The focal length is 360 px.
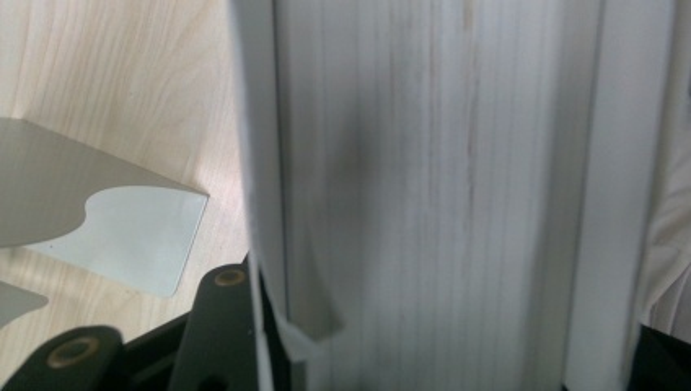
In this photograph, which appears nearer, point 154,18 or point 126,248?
point 154,18

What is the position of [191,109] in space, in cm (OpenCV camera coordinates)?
(-10.5, -5.8, 24.0)

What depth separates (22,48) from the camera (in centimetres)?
23.2

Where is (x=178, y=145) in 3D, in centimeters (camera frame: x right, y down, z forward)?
(-11.5, -3.5, 24.3)

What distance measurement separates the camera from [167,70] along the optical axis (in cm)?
23.6

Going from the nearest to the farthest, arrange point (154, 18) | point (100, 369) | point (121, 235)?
point (100, 369)
point (154, 18)
point (121, 235)

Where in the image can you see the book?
[422,178]

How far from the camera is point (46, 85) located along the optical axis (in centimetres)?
23.6

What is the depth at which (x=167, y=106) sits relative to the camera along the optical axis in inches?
9.41

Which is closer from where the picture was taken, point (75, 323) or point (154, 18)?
point (154, 18)

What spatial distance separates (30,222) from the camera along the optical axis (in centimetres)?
12.2

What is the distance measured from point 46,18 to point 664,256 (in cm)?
48.9

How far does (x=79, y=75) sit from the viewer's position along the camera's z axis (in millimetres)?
235

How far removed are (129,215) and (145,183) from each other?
1.06 inches

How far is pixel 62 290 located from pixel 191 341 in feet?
0.896

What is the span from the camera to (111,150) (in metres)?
0.243

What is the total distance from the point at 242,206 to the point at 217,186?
2.2 centimetres

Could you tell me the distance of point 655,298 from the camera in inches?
11.17
